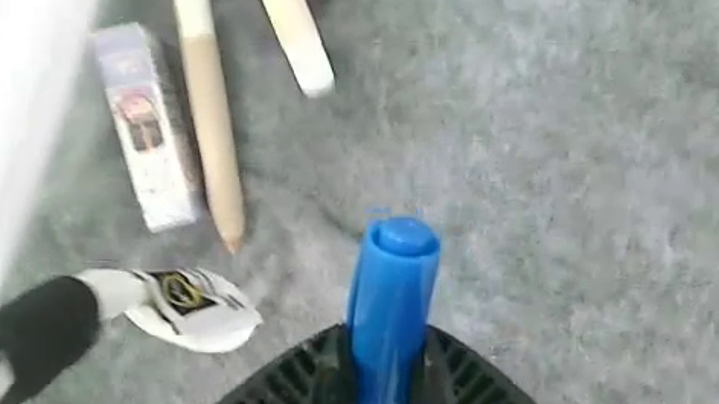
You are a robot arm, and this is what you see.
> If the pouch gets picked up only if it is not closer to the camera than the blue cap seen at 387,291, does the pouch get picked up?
Yes.
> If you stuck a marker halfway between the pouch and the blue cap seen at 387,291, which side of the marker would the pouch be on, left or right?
Left.
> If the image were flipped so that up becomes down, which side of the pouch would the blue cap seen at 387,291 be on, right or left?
Right.
